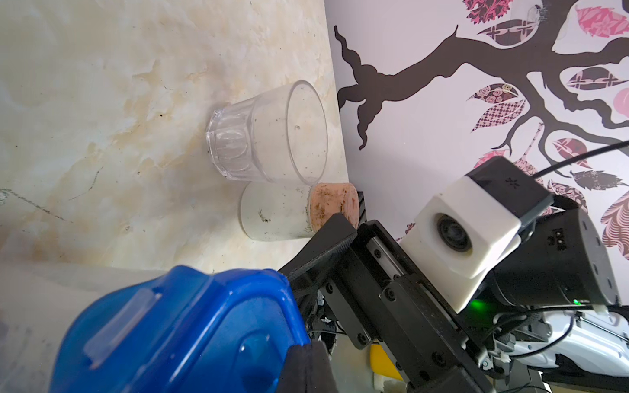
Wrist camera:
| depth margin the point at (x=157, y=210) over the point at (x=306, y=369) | 14 cm |
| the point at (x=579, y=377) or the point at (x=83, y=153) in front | the point at (x=83, y=153) |
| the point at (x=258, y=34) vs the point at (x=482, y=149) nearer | the point at (x=258, y=34) |
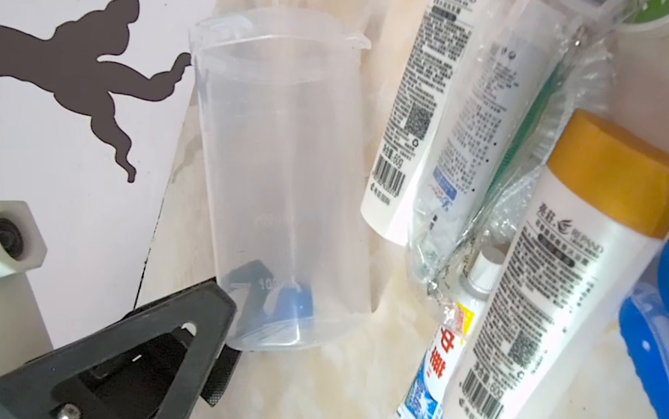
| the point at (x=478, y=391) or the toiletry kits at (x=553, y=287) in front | the toiletry kits at (x=553, y=287) |
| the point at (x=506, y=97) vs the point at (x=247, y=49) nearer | the point at (x=506, y=97) |
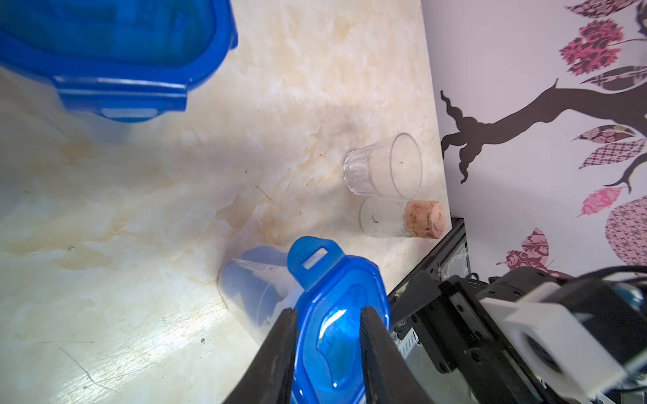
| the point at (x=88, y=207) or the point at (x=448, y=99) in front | the point at (x=88, y=207) |
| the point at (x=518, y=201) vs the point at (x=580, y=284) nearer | the point at (x=580, y=284) |
